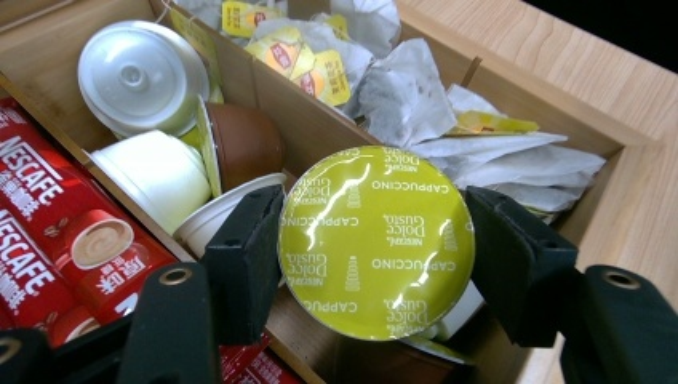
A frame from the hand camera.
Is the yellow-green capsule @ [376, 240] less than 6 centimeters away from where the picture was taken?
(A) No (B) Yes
A
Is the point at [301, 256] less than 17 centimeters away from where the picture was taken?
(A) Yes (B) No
A
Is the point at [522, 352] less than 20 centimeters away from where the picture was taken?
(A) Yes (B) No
A
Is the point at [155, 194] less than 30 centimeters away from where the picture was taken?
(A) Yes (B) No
A
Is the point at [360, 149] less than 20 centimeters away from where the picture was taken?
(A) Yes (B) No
A
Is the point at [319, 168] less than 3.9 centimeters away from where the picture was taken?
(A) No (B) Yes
A
